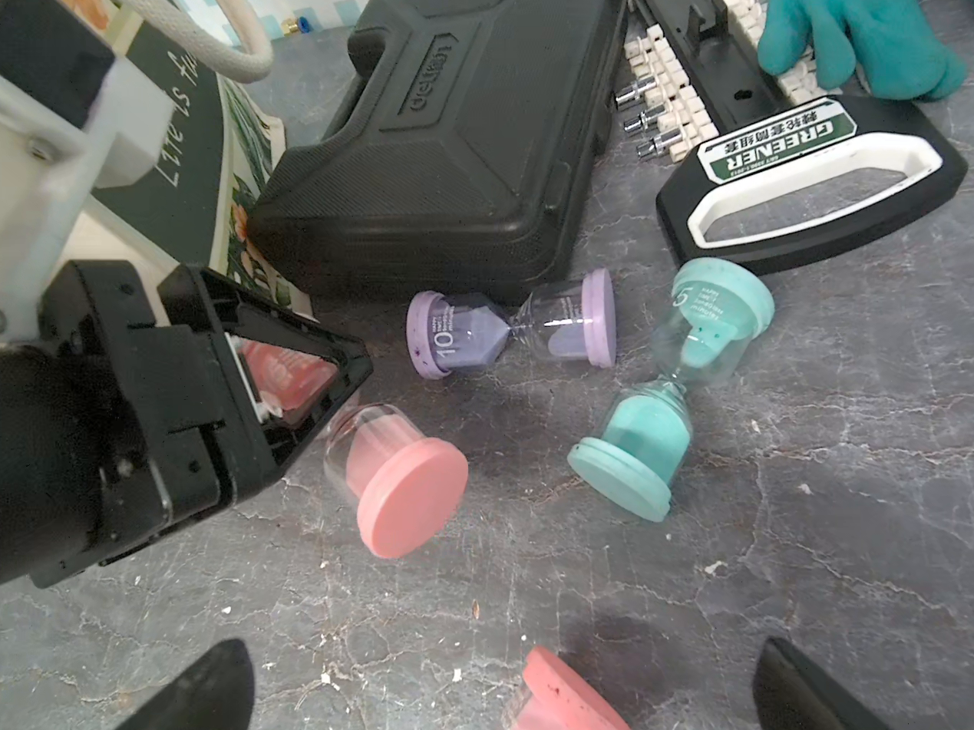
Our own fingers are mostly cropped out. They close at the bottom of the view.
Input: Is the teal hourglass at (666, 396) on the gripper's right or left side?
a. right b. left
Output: a
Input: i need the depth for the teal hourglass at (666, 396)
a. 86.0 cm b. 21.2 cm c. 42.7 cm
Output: b
